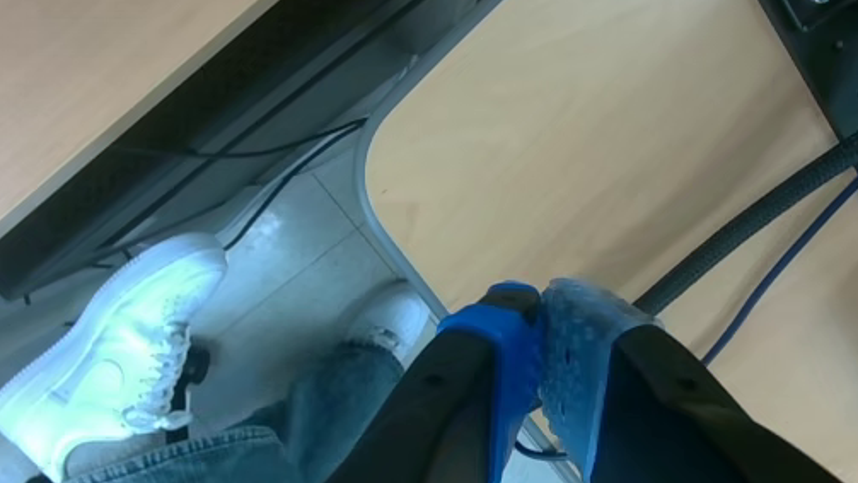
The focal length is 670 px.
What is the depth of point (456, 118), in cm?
36.6
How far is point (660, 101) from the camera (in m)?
0.365
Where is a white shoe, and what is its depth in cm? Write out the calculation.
Location: (101, 386)
Edge pixels: (38, 464), (225, 270)
Size in the image = sqrt((225 - 38)^2 + (464 - 270)^2) = 269 px
True size: about 26.9 cm
Distance = focal length * true size / size in the image = 670 * 26.9 / 269 = 67.0 cm
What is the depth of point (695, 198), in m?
0.379
